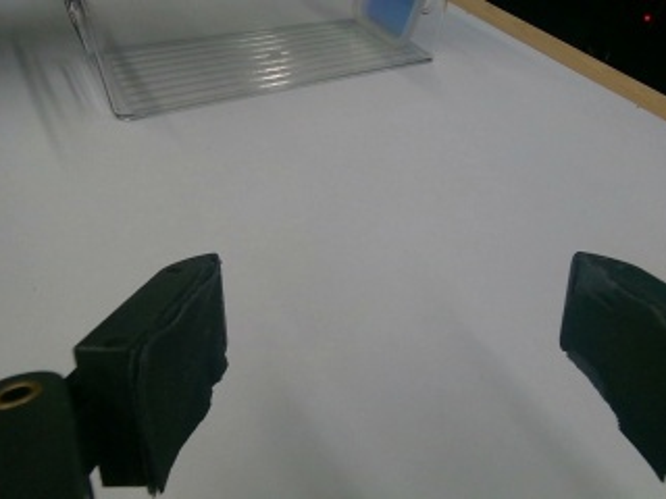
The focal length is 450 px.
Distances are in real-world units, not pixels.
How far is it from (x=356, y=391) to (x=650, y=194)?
0.233 metres

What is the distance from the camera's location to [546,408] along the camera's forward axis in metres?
0.174

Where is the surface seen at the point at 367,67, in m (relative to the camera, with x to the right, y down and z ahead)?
(0.027, -0.142, 0.352)

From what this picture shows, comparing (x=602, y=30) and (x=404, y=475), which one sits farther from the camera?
(x=602, y=30)

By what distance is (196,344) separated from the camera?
80mm

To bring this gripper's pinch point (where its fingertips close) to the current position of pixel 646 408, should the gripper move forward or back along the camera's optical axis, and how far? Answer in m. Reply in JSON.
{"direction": "back", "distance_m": 0.041}

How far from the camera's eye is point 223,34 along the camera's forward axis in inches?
14.51

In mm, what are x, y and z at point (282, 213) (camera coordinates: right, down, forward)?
(-26, -19, 238)

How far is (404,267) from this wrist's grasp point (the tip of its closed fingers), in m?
0.109

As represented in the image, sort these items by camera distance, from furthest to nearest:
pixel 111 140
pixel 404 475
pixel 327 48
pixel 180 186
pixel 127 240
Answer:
pixel 327 48, pixel 111 140, pixel 180 186, pixel 127 240, pixel 404 475

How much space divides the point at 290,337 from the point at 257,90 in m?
0.198

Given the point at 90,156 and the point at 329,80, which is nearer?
the point at 90,156

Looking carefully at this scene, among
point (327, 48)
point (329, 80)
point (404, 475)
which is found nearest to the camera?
point (404, 475)

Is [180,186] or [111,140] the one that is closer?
[180,186]

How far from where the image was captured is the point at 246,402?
0.553 ft

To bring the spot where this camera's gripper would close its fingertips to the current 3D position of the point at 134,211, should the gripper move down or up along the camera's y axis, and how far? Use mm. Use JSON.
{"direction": "up", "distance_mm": 26}

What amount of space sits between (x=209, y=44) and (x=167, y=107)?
0.294 ft

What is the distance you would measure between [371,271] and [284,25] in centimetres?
27.8

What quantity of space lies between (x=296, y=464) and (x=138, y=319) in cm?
10.7

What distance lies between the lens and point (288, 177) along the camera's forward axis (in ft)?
0.846

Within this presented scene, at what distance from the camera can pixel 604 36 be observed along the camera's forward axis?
1.399 m

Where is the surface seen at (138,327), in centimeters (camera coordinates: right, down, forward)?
(-2.9, 1.1, 6.8)

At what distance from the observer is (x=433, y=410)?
17.1cm

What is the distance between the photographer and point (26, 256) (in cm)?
20.7

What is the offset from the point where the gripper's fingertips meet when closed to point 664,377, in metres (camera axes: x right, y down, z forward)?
(0.037, 0.013, -0.045)

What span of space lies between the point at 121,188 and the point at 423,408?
0.186m

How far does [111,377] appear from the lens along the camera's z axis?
6.3cm
